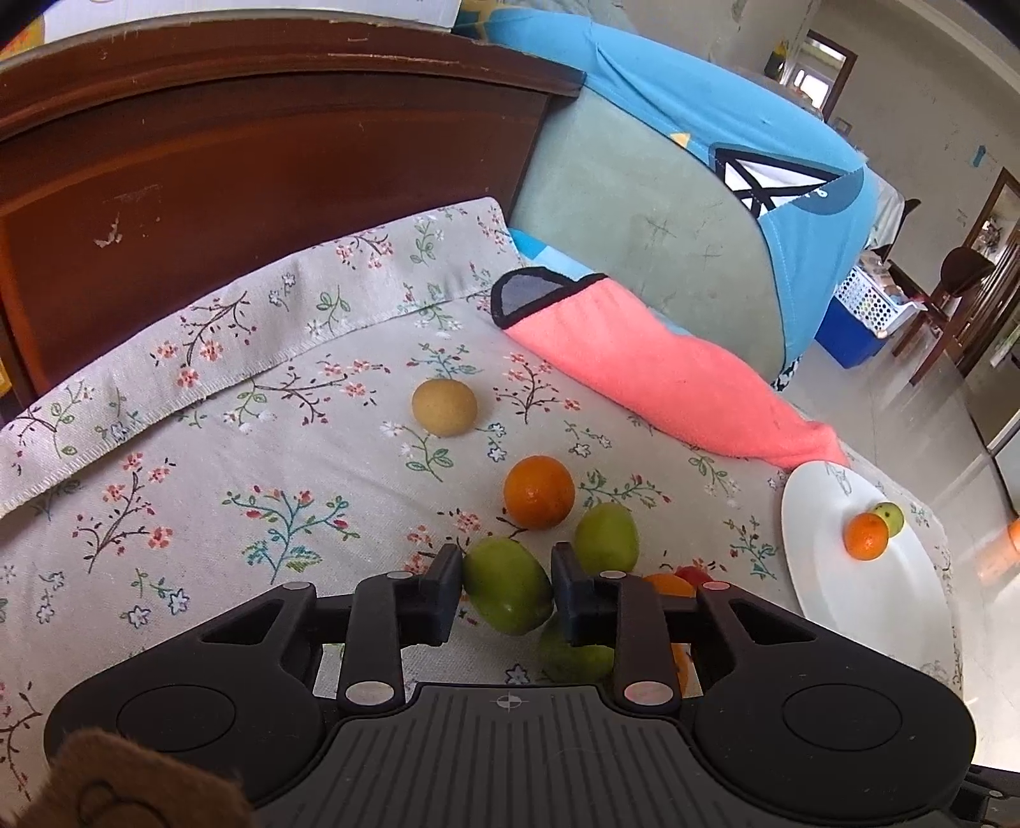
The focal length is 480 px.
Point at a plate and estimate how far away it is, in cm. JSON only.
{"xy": [823, 586], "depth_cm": 22.6}
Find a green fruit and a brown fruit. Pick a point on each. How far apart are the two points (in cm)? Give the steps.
Green fruit: at (507, 596), depth: about 13.4 cm
Brown fruit: at (445, 408), depth: about 21.4 cm
Offset across the image: about 6.6 cm
Depth offset = 21.4 - 13.4 = 8.0 cm
Total distance = sqrt(offset across the image^2 + depth offset^2) = sqrt(6.6^2 + 8.0^2) = 10.4 cm
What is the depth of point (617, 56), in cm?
31.9
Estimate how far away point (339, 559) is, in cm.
17.0
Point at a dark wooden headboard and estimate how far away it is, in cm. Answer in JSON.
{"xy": [255, 160], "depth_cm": 18.8}
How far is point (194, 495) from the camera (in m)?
0.167
